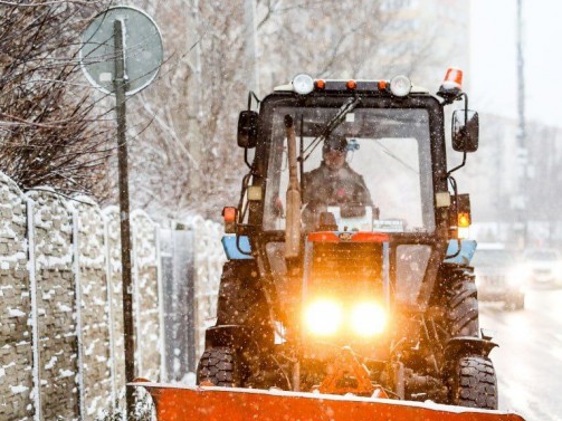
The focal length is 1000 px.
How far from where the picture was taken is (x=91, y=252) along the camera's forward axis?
9.04 metres

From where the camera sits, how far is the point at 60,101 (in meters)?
8.35

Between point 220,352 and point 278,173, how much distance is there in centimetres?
150

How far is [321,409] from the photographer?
5.68m

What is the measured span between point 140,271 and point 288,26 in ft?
63.9

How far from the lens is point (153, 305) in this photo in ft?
38.5

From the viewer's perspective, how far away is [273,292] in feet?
24.1

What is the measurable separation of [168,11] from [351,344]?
14.4 m

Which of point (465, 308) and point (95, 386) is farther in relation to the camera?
point (95, 386)

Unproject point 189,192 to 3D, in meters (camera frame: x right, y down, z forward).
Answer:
(-1.63, -0.32, 17.91)

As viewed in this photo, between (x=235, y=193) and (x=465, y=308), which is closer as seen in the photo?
(x=465, y=308)

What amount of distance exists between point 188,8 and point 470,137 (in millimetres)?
10890

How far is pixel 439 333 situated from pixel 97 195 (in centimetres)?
533

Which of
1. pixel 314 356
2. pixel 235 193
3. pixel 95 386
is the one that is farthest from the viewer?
pixel 235 193

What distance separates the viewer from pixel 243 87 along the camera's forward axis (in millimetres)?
20460

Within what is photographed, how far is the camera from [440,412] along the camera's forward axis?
5.54m

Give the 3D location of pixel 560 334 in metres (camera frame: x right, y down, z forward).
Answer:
(5.77, 2.56, 20.73)

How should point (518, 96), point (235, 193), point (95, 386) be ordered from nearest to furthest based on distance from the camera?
1. point (95, 386)
2. point (235, 193)
3. point (518, 96)

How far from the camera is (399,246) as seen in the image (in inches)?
282

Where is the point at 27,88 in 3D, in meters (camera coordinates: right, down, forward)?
(-1.97, -0.95, 7.83)

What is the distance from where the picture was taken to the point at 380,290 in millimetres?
6747

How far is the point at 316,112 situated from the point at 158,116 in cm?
1073

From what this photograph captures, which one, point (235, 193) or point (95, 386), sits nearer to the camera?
point (95, 386)
